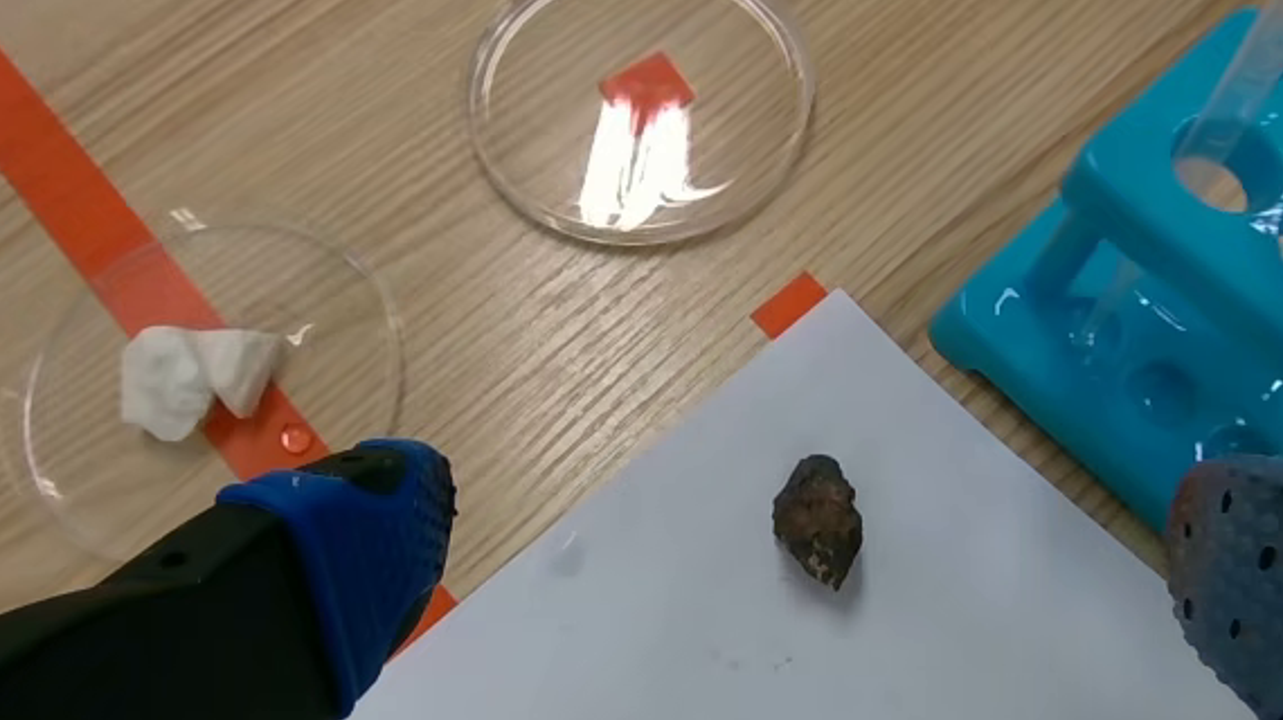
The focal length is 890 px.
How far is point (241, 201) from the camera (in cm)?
22.9
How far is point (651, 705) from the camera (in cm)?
19.0
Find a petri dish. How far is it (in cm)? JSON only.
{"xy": [640, 88], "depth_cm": 23.7}
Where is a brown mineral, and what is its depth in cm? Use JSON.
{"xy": [815, 516], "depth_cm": 18.1}
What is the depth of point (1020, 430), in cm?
20.7
